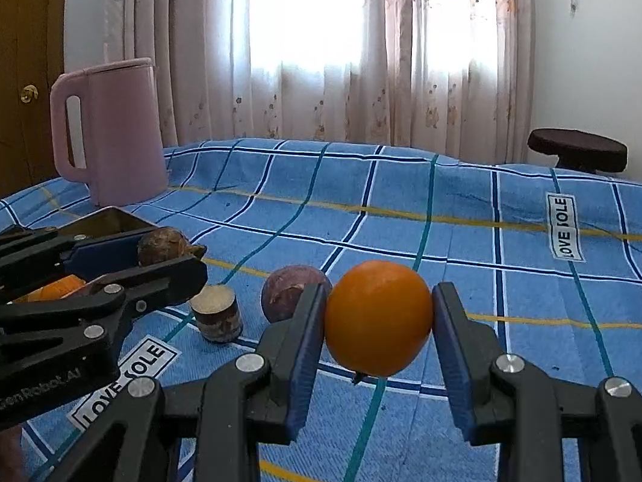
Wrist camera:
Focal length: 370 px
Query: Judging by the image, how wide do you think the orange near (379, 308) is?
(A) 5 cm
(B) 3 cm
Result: B
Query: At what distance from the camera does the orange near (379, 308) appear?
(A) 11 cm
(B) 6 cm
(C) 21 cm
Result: A
